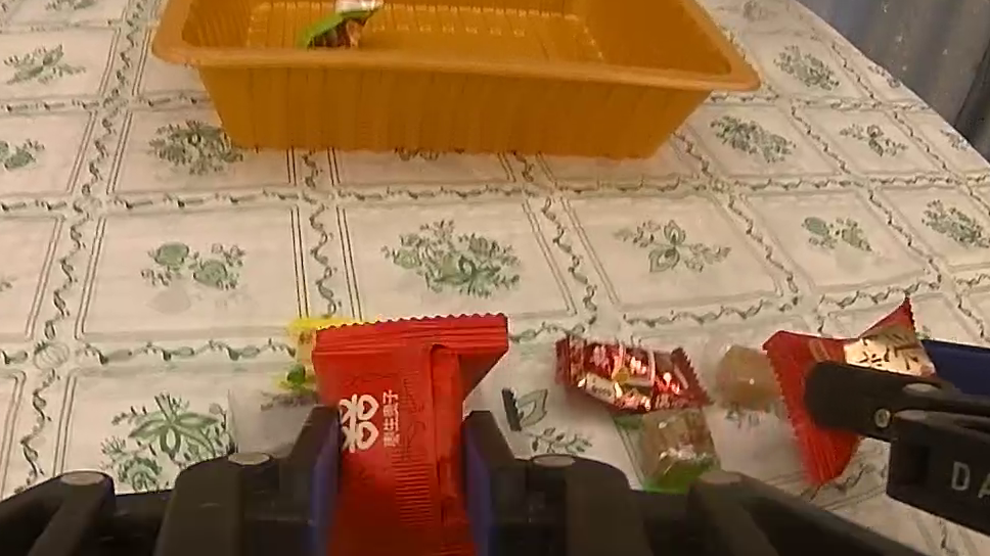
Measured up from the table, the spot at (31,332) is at 0.000 m.
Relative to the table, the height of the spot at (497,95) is 0.038 m.
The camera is 0.201 m above the table.
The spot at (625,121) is 0.026 m above the table.
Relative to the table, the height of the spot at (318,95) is 0.033 m.
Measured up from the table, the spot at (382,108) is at 0.026 m.
